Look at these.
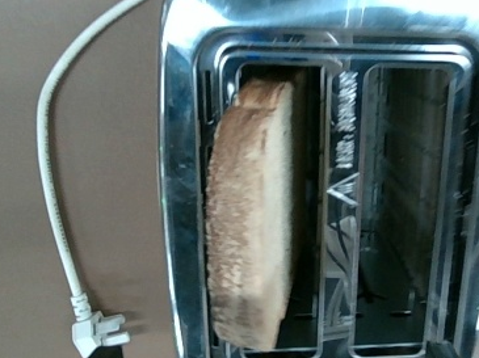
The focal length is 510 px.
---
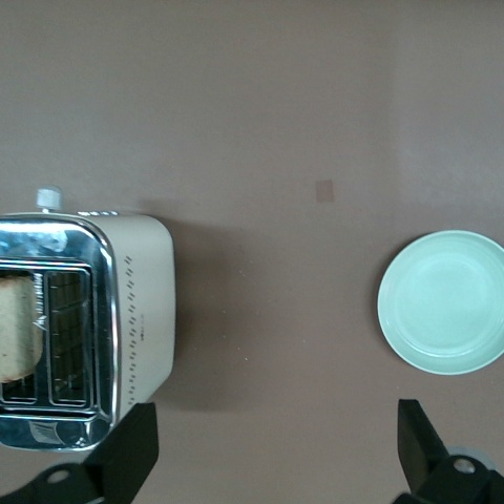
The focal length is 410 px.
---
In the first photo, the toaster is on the right.
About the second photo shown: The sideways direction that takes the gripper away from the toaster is right.
